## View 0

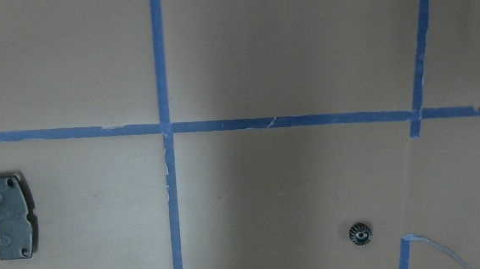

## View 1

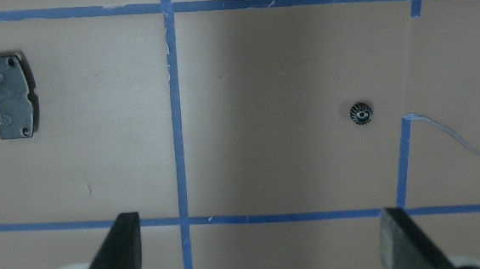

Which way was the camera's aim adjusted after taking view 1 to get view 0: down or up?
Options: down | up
up
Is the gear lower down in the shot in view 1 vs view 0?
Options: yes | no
no
